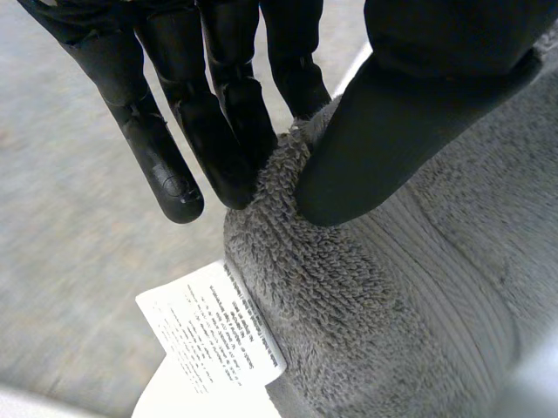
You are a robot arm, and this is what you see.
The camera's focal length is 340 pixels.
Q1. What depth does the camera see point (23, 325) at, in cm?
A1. 52.8 centimeters from the camera.

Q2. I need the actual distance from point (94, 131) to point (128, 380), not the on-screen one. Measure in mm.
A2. Looks like 437 millimeters.

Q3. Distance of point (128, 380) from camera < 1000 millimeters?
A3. Yes

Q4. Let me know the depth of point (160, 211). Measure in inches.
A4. Its depth is about 23.7 inches.

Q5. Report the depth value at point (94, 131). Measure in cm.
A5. Point (94, 131) sits about 54.8 centimeters away.

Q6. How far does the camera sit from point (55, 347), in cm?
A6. The depth is 54.9 centimeters.

